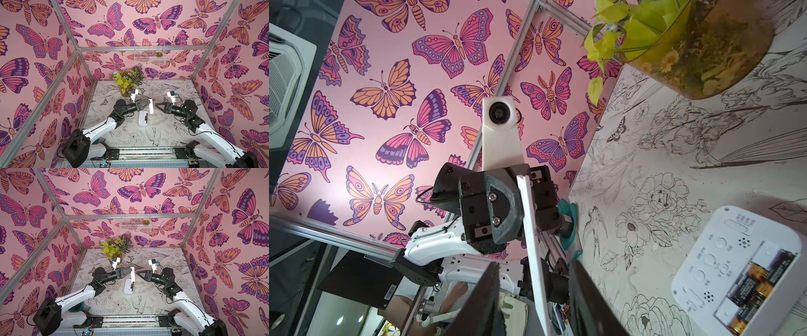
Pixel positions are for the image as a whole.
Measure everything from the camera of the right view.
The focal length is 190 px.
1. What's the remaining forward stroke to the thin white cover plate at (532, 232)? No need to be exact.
2 centimeters
